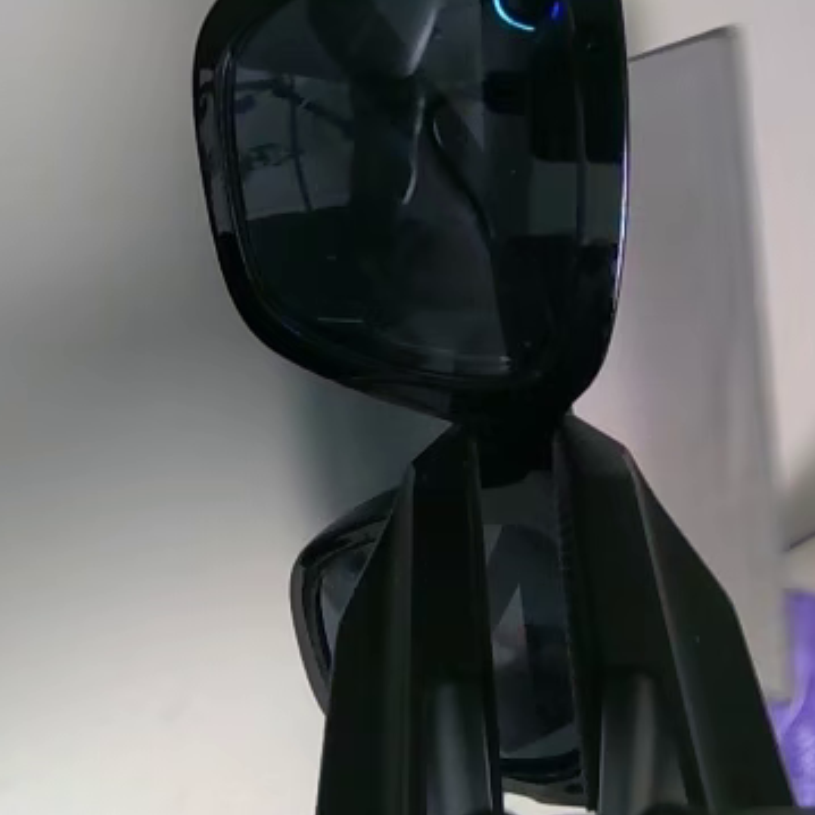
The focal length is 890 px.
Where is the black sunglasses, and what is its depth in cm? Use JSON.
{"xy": [416, 155], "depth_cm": 12.0}
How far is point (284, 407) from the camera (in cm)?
18.7
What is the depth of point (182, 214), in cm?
17.0
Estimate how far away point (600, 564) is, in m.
0.096
